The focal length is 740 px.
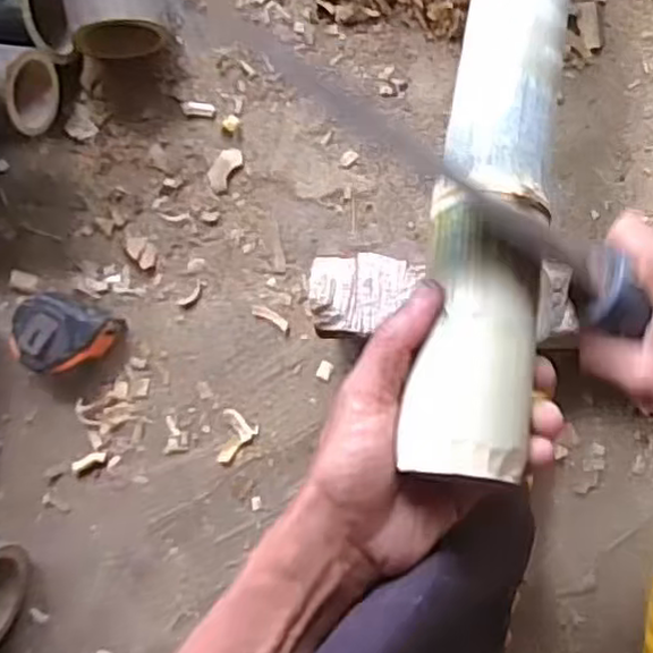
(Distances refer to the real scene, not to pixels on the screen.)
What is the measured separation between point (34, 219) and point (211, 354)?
7.42 inches

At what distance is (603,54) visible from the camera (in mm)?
526

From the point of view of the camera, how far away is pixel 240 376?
0.62 metres

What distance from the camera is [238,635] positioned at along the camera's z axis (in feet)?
1.09

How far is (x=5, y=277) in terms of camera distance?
26.83 inches

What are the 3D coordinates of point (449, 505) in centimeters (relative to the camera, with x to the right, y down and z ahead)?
(5.9, 7.9, 35.2)

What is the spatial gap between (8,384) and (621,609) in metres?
0.51

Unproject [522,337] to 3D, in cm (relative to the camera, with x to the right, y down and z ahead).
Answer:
(8.8, 0.5, 32.5)

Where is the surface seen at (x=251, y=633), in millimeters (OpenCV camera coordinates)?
(-23, 116, 331)

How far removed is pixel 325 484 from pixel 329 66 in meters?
0.39

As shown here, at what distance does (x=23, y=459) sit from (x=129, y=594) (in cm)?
13.3

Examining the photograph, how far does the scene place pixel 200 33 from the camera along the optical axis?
2.032 ft

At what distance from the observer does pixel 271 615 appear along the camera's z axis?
332 millimetres

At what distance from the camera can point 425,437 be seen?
1.048 feet

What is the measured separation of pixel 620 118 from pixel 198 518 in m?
0.45

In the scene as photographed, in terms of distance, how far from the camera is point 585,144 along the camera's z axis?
53.5cm

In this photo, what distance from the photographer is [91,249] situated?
0.66 m

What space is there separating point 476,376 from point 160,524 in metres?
0.40
